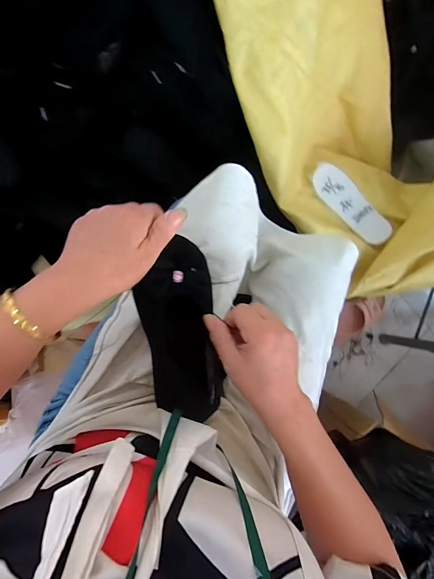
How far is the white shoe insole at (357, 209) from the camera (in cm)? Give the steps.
Edges: (315, 169), (387, 240)
Physical size ~ 20.5 cm
Size in pixels = sqrt((387 - 315)**2 + (240 - 169)**2) = 101 px
Focal length ~ 330 px
Distance from the camera = focal length * physical size / size in pixels = 330 * 20.5 / 101 = 67.0 cm
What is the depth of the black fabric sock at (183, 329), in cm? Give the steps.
Edges: (168, 243), (204, 422)
Physical size ~ 21.4 cm
Size in pixels = sqrt((204 - 168)**2 + (422 - 243)**2) = 183 px
Distance from the camera = focal length * physical size / size in pixels = 330 * 21.4 / 183 = 38.6 cm
